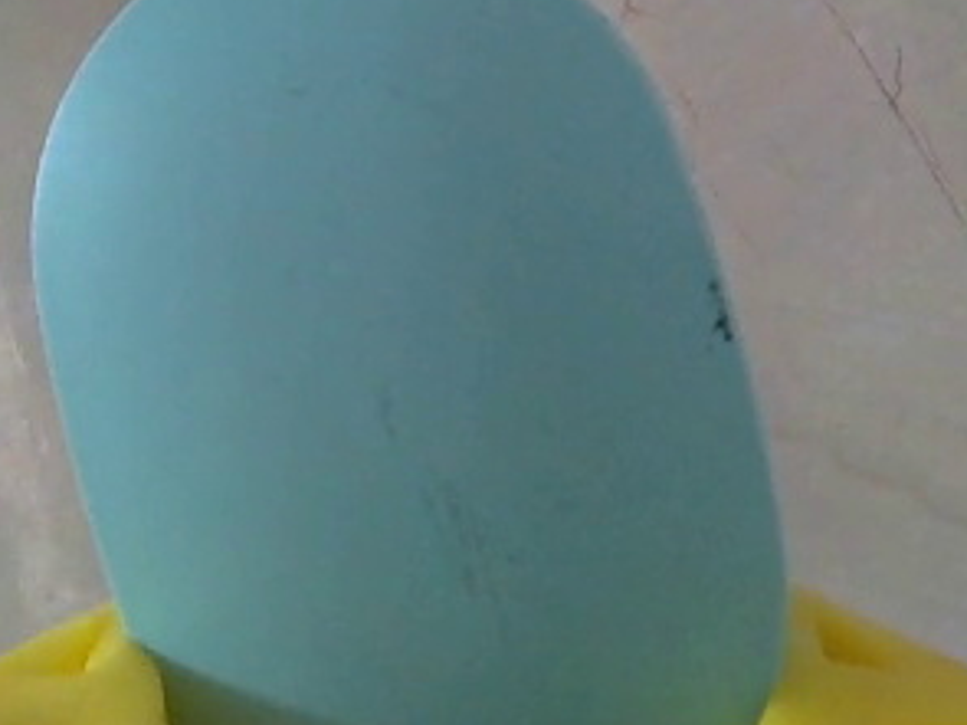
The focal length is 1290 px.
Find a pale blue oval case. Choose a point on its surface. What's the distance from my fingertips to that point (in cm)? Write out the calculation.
Where the fingertips would meet: pixel (461, 674), depth ≈ 9.3 cm
Pale blue oval case: pixel (401, 362), depth ≈ 7.2 cm
Forward = object depth − fingertip depth = 7.2 − 9.3 = -2.1 cm
Right of the fingertips ≈ -0.4 cm
Down from the fingertips ≈ -2.5 cm
Distance = √(forward² + right² + down²) = √((-2.1)² + (-0.4)² + (-2.5)²) = 3.3 cm
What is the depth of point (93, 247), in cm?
7.5
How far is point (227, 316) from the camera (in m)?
0.073
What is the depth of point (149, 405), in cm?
7.4
